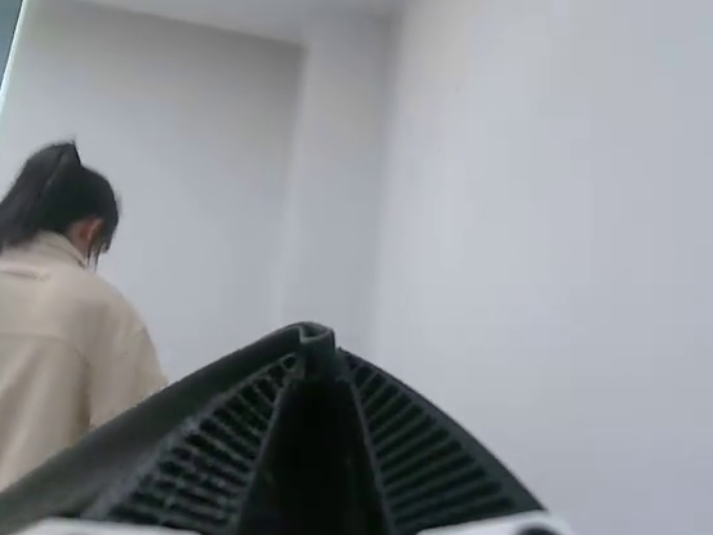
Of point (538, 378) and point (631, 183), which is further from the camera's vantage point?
point (538, 378)

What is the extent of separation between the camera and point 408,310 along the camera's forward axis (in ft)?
3.509

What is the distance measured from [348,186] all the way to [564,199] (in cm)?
69.0

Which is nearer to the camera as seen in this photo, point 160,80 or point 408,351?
point 408,351

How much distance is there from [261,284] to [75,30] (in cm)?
84.9

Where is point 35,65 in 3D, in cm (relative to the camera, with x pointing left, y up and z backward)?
(83.9, 53.0, -152.6)

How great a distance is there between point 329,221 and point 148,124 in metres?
0.587

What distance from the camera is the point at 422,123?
1.115 m

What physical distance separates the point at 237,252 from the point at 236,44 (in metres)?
0.567

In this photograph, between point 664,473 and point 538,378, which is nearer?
point 664,473

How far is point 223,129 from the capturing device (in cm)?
151.6

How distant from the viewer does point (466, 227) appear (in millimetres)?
896

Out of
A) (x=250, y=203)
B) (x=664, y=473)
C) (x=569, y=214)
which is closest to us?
(x=664, y=473)

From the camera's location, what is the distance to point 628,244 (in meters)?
0.569

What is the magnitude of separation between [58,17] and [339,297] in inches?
43.02

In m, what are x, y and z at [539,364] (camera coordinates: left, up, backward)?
(-0.212, -0.112, -0.682)

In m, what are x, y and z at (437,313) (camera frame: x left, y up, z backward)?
(-0.132, -0.075, -0.952)

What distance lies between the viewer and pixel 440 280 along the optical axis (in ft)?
3.138

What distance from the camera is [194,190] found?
1483mm

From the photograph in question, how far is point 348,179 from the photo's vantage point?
4.306 ft

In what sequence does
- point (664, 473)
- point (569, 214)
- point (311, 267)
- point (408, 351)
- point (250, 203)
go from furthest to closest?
point (250, 203)
point (311, 267)
point (408, 351)
point (569, 214)
point (664, 473)

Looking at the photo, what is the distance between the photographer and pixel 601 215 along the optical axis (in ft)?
2.006

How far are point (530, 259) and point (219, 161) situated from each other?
996 mm
